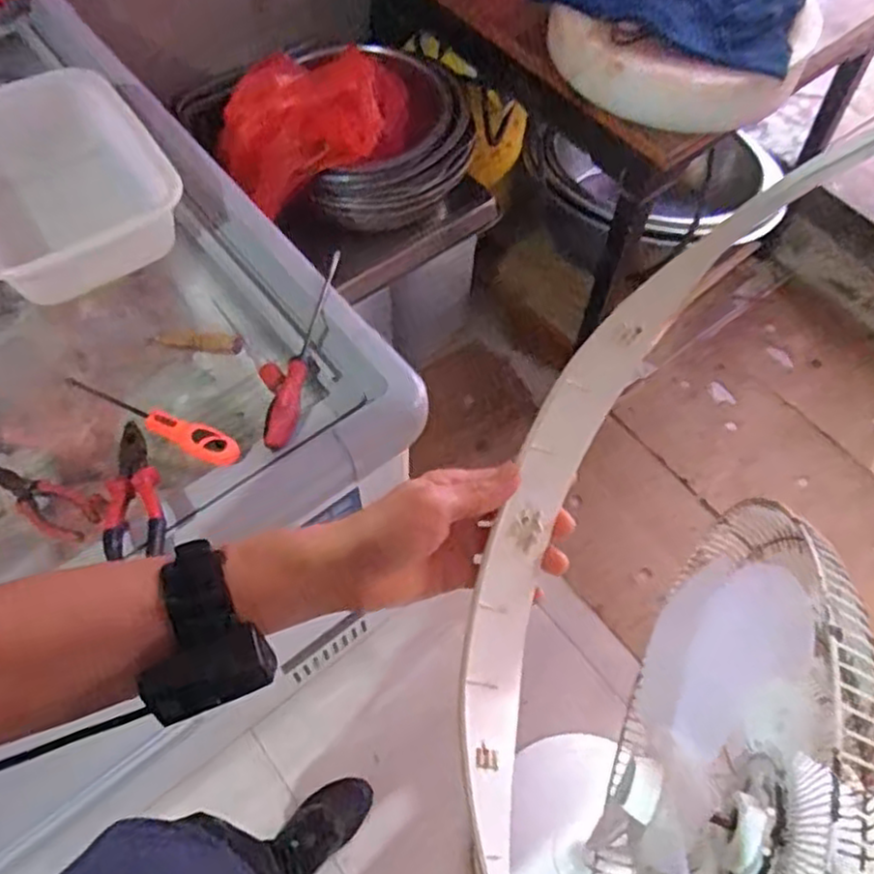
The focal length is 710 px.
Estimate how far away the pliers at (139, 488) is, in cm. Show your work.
Edges: (125, 424), (125, 556)
Real span parallel to the image plane ~ 13.1 cm
Apparent span = 556 - 424 = 132 px
Depth = focal length * real span / apparent span = 710 * 13.1 / 132 = 70.5 cm
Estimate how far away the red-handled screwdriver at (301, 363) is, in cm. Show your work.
Edges: (335, 251), (284, 446)
Real span parallel to the image plane ~ 22.5 cm
Apparent span = sqrt((335 - 284)**2 + (446 - 251)**2) = 202 px
Depth = focal length * real span / apparent span = 710 * 22.5 / 202 = 79.1 cm
